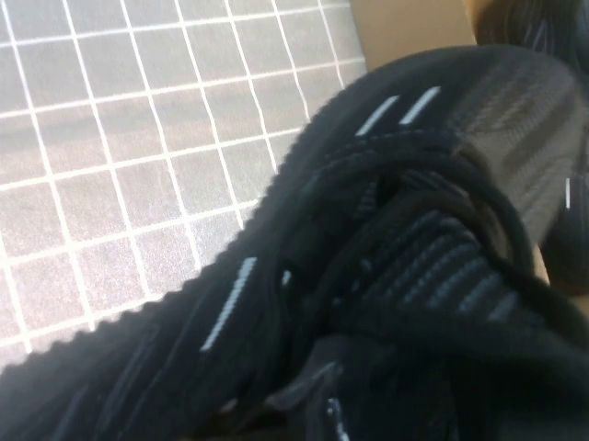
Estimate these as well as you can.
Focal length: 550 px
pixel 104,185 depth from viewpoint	37.8 centimetres
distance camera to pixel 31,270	35.4 centimetres
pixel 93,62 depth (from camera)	38.8 centimetres
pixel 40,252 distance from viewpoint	35.8 centimetres
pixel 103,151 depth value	38.1 centimetres
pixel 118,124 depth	38.7 centimetres
